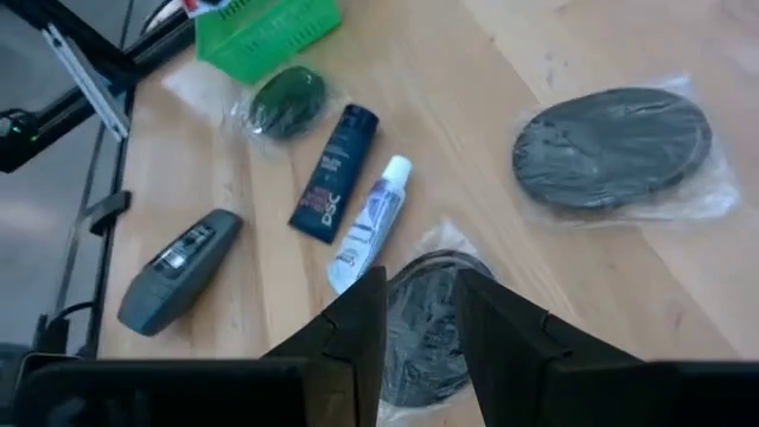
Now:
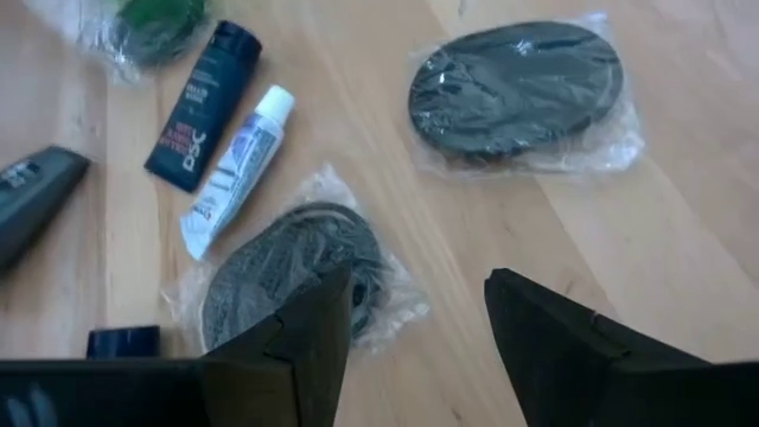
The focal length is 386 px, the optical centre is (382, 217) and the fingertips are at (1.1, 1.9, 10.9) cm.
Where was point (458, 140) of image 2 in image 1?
[561, 196]
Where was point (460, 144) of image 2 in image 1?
[564, 199]
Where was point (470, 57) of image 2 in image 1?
[565, 123]
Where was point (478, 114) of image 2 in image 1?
[577, 173]
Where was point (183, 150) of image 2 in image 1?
[320, 209]
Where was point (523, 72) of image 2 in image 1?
[615, 135]
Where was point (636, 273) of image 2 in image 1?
[746, 308]
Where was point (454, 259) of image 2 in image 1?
[565, 295]
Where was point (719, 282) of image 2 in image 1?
out of view
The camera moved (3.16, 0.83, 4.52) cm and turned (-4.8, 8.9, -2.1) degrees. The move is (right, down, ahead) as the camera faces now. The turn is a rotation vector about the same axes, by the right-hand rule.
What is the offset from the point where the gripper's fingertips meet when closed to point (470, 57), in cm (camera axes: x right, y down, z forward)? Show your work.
Match in image 1: (565, 123)
Lens distortion: small
With the camera's turn undone = (565, 123) rotated by (4.8, -8.9, 2.1) degrees = (503, 100)
Shift in y = 100 - 57 = 43 px
Pixels from centre = 100 - 217 = -117 px
Depth = (focal length * move down - pixels from centre * move ahead) / shift = (386 * 0.83 - (-117) * 4.52) / 43 = (320.38 - (-528.84)) / 43 = 849.22 / 43 = 19.7 cm
Right of the camera = (x - centre x) * depth / focal length = (470 - 382) * 19.7 / 386 = 4.5 cm
Down from the camera = (y - centre y) * depth / focal length = (57 - 217) * 19.7 / 386 = -8.2 cm
From the fingertips = (right, down, depth) - fingertips = (4.5, -8.2, 19.7) - (1.1, 1.9, 10.9) = (3.4, -10.1, 8.8) cm
Between the fingers? no
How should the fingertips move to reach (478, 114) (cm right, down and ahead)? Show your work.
Match in image 1: (577, 173)
Lens distortion: small
With the camera's turn undone = (577, 173) rotated by (4.8, -8.9, 2.1) degrees = (510, 149)
Shift in y = 149 - 114 = 35 px
Pixels from centre = 149 - 217 = -68 px
Depth = (focal length * move down - pixels from centre * move ahead) / shift = (386 * 0.83 - (-68) * 4.52) / 35 = (320.38 - (-307.36)) / 35 = 627.74 / 35 = 17.9 cm
Right of the camera = (x - centre x) * depth / focal length = (478 - 382) * 17.9 / 386 = 4.5 cm
Down from the camera = (y - centre y) * depth / focal length = (114 - 217) * 17.9 / 386 = -4.8 cm
From the fingertips = (right, down, depth) - fingertips = (4.5, -4.8, 17.9) - (1.1, 1.9, 10.9) = (3.4, -6.7, 7.0) cm
Between the fingers? no
